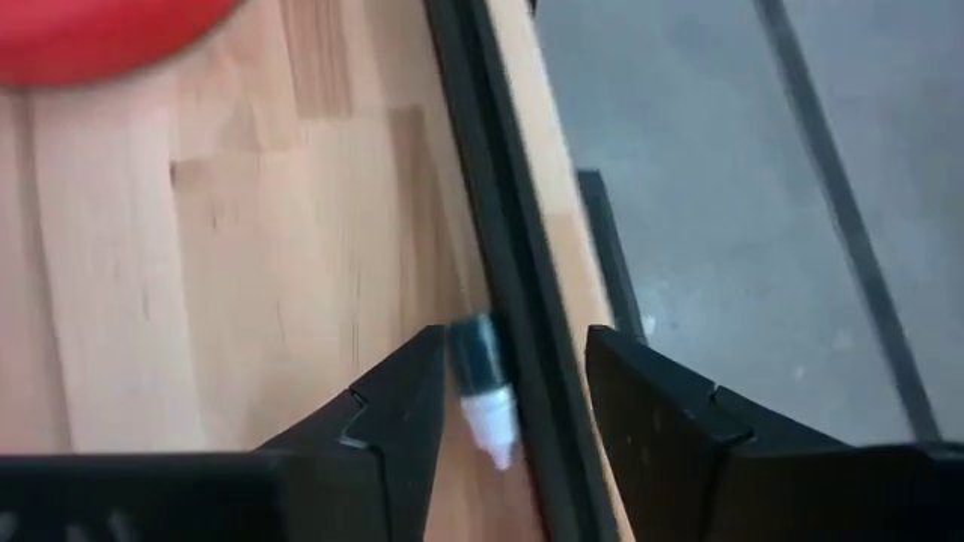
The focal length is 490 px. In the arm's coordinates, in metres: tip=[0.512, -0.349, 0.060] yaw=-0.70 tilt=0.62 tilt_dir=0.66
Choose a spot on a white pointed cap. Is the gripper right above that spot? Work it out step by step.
White pointed cap: pixel (485, 401)
Where the gripper would land: (492, 363)
Offset right in the image ≈ -0.002 m
Offset up in the image ≈ -0.011 m
Image right, in the arm's axes = (cos(yaw), sin(yaw)) = (cos(-0.70), sin(-0.70)) = (0.765, -0.644)
Image up, in the arm's axes = (-sin(yaw), cos(yaw)) = (0.644, 0.765)
Move = offset right · image right + offset up · image up = -0.002 · (0.765, -0.644) + (-0.011) · (0.644, 0.765) = (-0.009, -0.007) m
Goal = tip + move = (0.512, -0.349) + (-0.009, -0.007) = (0.503, -0.356) m
Distance to move = √((-0.009)² + (-0.007)²) = 0.011 m
Lined up (within 0.02 m)? 0.011 < 0.02, so yes
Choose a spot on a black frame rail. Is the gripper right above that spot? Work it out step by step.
Black frame rail: pixel (505, 271)
Where the gripper would land: (492, 363)
Offset right in the image ≈ 0.005 m
Offset up in the image ≈ 0.030 m
Image right, in the arm's axes = (cos(yaw), sin(yaw)) = (cos(-0.70), sin(-0.70)) = (0.765, -0.644)
Image up, in the arm's axes = (-sin(yaw), cos(yaw)) = (0.644, 0.765)
Move = offset right · image right + offset up · image up = 0.005 · (0.765, -0.644) + 0.030 · (0.644, 0.765) = (0.023, 0.020) m
Goal = tip + move = (0.512, -0.349) + (0.023, 0.020) = (0.535, -0.329) m
Distance to move = √(0.023² + 0.020²) = 0.030 m
Lined up (within 0.02 m)? 0.030 ≥ 0.02, so no
